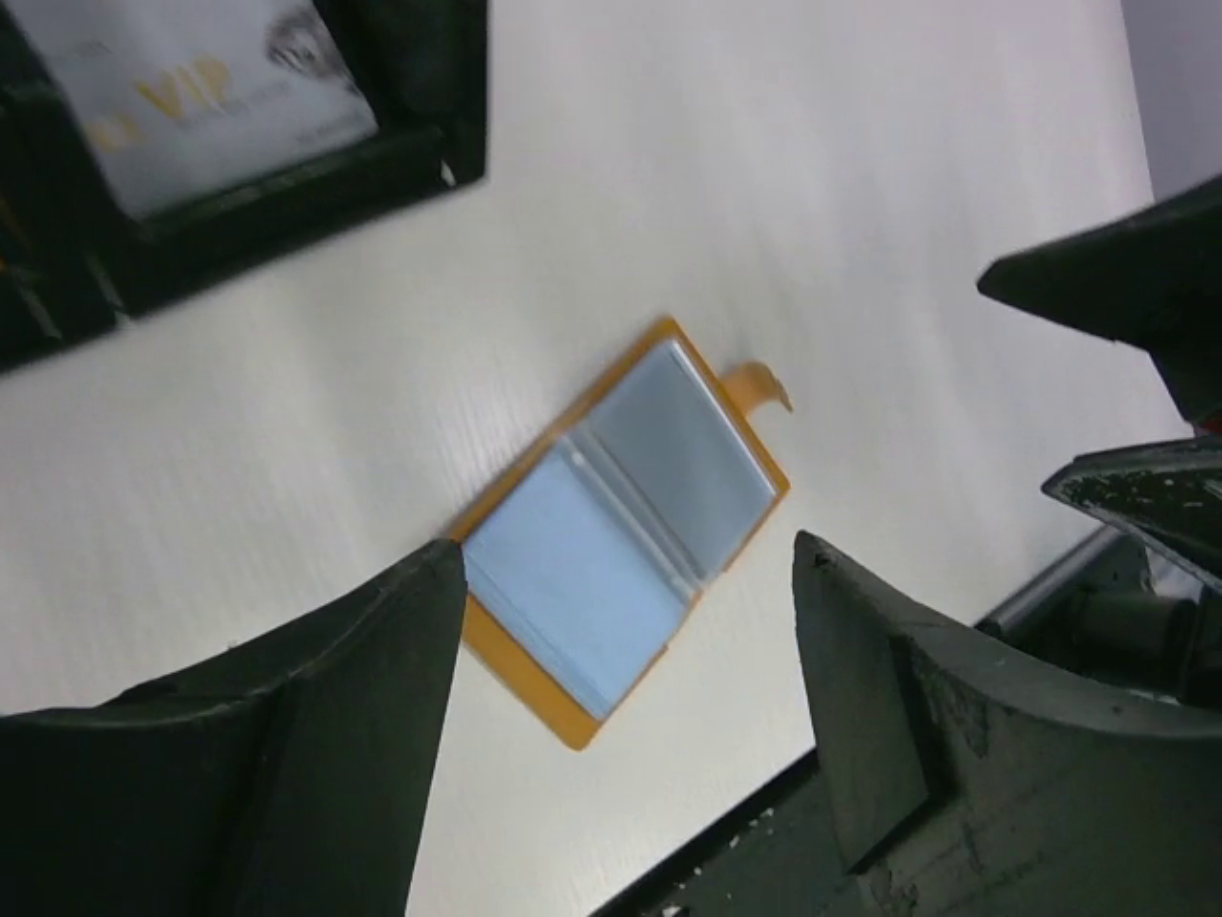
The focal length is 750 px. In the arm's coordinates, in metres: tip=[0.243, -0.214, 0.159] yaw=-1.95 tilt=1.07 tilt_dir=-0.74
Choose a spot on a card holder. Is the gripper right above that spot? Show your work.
Card holder: at (596, 543)
Going straight down, the gripper lands at: (417, 544)
Gap right in the image ≈ 0.070 m
Gap up in the image ≈ 0.000 m
Image right, in the arm's axes = (cos(yaw), sin(yaw)) = (cos(-1.95), sin(-1.95)) = (-0.370, -0.929)
Image up, in the arm's axes = (-sin(yaw), cos(yaw)) = (0.929, -0.370)
Move = gap right × image right + gap up × image up = 0.070 × (-0.370, -0.929) + 0.000 × (0.929, -0.370) = (-0.026, -0.065) m
New position = tip + move = (0.243, -0.214) + (-0.026, -0.065) = (0.217, -0.279) m
Distance to move = √((-0.026)² + (-0.065)²) = 0.070 m
Lined up (within 0.02 m)? 0.070 ≥ 0.02, so no
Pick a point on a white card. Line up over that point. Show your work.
White card: at (197, 96)
Going straight down, the gripper lands at: (417, 544)
Gap right in the image ≈ -0.078 m
Gap up in the image ≈ 0.138 m
Image right, in the arm's axes = (cos(yaw), sin(yaw)) = (cos(-1.95), sin(-1.95)) = (-0.370, -0.929)
Image up, in the arm's axes = (-sin(yaw), cos(yaw)) = (0.929, -0.370)
Move = gap right × image right + gap up × image up = -0.078 × (-0.370, -0.929) + 0.138 × (0.929, -0.370) = (0.157, 0.021) m
New position = tip + move = (0.243, -0.214) + (0.157, 0.021) = (0.400, -0.193) m
Distance to move = √(0.157² + 0.021²) = 0.158 m
Lined up before the move (within 0.02 m)? 0.158 ≥ 0.02, so no
